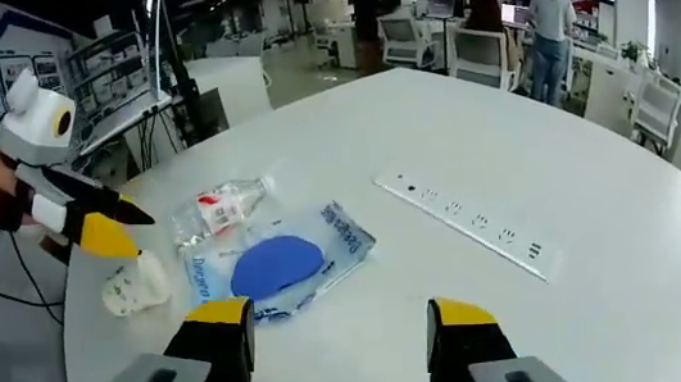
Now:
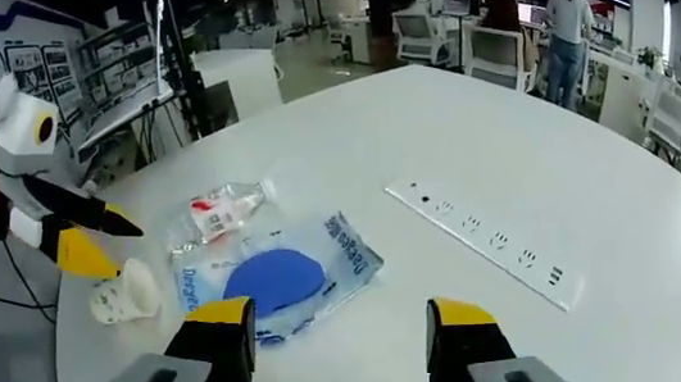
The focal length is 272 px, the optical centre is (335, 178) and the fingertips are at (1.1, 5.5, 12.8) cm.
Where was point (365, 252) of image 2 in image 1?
[359, 233]
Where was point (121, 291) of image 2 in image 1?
[135, 280]
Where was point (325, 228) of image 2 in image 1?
[321, 216]
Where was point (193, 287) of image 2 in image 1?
[202, 275]
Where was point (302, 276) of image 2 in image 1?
[302, 258]
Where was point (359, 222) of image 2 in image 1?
[352, 208]
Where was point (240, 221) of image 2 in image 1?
[242, 214]
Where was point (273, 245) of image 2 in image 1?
[275, 233]
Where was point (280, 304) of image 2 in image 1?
[284, 283]
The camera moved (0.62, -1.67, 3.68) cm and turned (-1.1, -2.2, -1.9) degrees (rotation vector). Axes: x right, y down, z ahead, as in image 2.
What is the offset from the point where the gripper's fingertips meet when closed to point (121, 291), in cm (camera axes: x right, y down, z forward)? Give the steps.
Same point in image 1: (135, 280)
Lens distortion: too large to triangulate
Estimated depth: about 20.0 cm
Right of the camera: about -22.7 cm
Down from the camera: about 12.0 cm
Offset = (right, down, depth) - fingertips = (-22.7, 12.0, 20.0) - (1.1, 5.5, 12.8) = (-23.8, 6.5, 7.2) cm
Would the fingertips close on that exact spot? no
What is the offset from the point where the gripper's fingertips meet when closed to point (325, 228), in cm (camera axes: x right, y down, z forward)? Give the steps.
Same point in image 1: (321, 216)
Lens distortion: small
With the camera's turn undone = (321, 216) rotated by (1.1, 2.2, 1.9) degrees = (330, 210)
Disparity in y = 210 - 228 = -18 px
Pixels from centre = 210 - 178 = 32 px
Depth = (focal length * move down - pixels from centre * move ahead) / disparity = (272 * (-1.67) - 32 * 3.68) / (-18) = (-454.24 - 117.76) / (-18) = -572 / (-18) = 31.8 cm
Right of the camera: about -1.2 cm
Down from the camera: about 6.0 cm
Offset = (right, down, depth) - fingertips = (-1.2, 6.0, 31.8) - (1.1, 5.5, 12.8) = (-2.3, 0.5, 19.0) cm
Would the fingertips close on that exact spot? no
